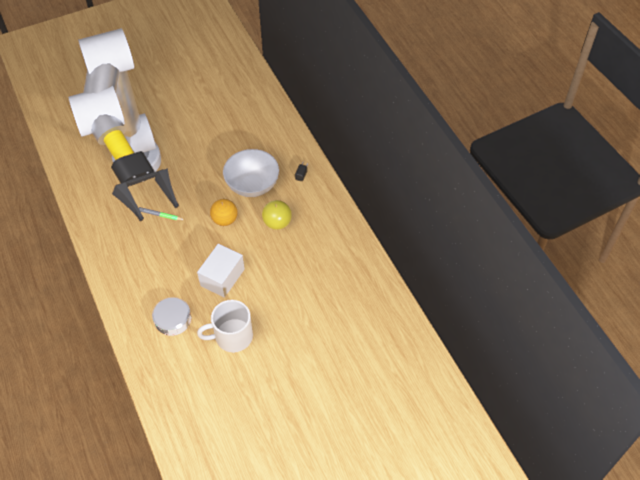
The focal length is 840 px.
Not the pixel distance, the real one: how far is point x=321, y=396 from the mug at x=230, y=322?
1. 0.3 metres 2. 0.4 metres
1
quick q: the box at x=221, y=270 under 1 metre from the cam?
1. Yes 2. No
2
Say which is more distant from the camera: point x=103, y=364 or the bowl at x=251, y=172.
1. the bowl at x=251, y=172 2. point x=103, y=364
2
